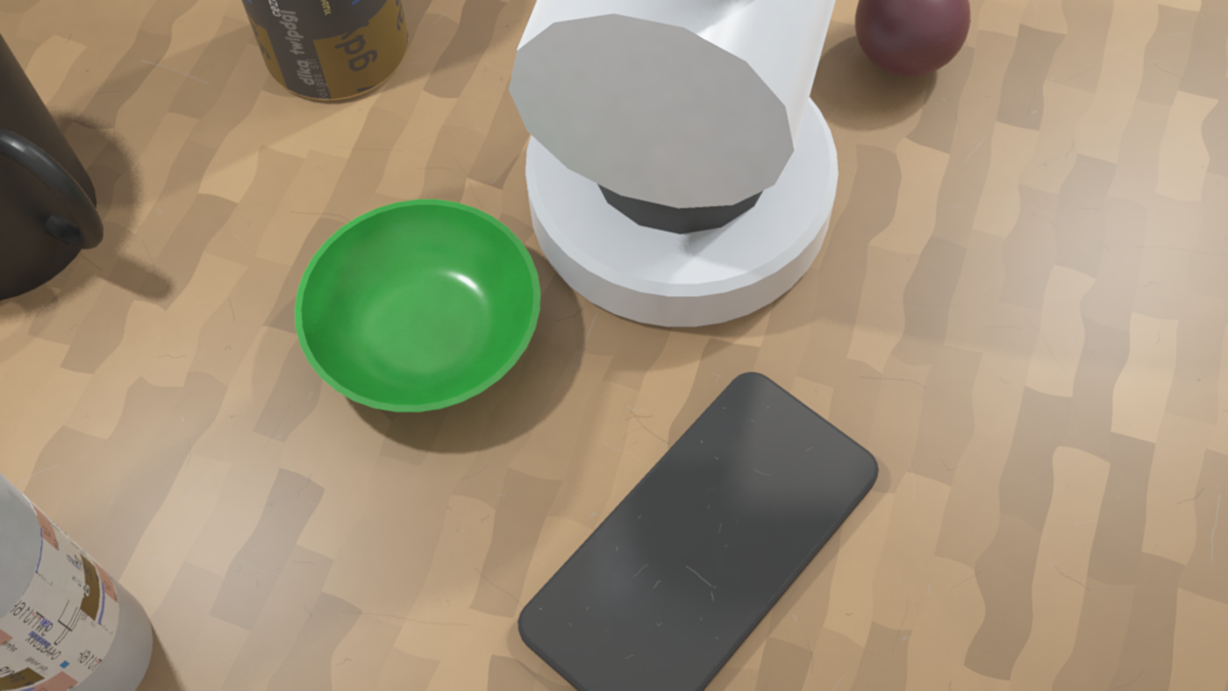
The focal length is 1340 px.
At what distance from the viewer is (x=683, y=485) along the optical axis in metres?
0.56

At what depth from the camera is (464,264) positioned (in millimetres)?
615

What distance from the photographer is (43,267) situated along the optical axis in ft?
2.02

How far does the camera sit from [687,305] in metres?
0.58

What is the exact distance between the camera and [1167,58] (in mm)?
675

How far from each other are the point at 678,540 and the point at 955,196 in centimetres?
22.1

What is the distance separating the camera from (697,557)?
0.55 m

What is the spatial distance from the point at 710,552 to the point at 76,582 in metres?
0.24

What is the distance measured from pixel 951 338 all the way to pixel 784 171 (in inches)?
4.17

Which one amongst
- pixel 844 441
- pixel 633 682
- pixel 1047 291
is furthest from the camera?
pixel 1047 291

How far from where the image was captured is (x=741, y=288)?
58.1 centimetres

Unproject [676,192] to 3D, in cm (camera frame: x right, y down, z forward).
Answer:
(2.5, -6.0, 52.9)

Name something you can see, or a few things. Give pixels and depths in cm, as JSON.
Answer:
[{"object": "phone", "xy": [700, 545], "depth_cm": 54.9}]

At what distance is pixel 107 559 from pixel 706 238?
288mm

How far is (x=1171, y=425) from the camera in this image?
58.0cm

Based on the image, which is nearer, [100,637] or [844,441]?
[100,637]

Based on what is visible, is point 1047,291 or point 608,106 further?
point 1047,291

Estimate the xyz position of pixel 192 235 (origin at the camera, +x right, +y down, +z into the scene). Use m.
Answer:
(-0.200, -0.052, 0.634)
